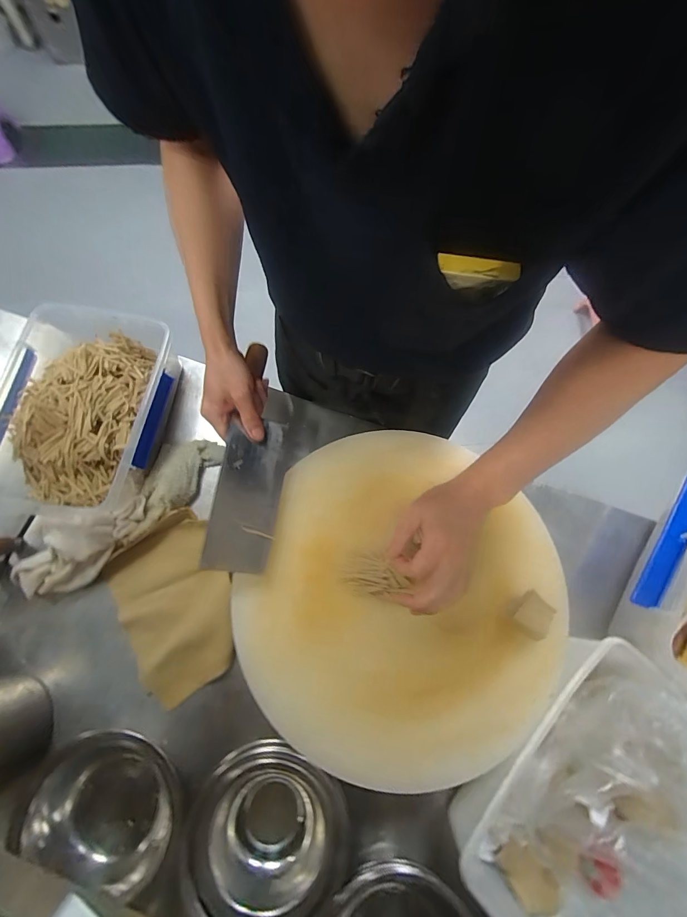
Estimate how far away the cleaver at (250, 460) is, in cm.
49.8
